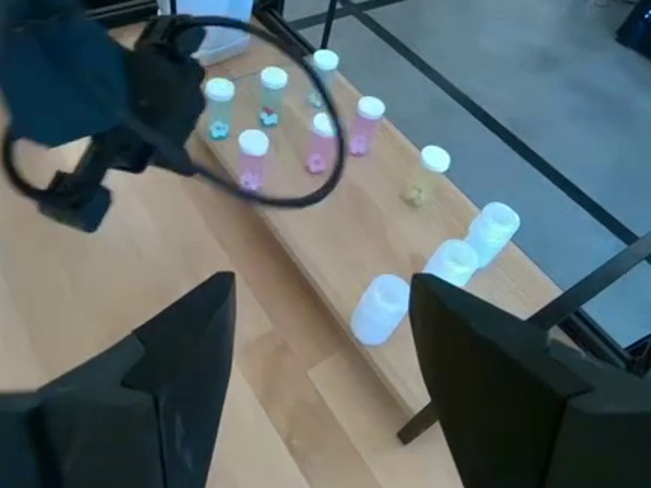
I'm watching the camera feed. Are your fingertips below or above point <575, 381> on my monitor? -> Above.
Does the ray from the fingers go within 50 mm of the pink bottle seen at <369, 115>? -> No.
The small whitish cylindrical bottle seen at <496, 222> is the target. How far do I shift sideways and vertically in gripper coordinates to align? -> 174 mm to the right, then 96 mm down.
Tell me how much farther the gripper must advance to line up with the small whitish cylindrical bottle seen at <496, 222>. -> 284 mm.
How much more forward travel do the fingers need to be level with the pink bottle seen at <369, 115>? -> 382 mm.
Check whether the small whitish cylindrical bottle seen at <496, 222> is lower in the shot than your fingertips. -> No.
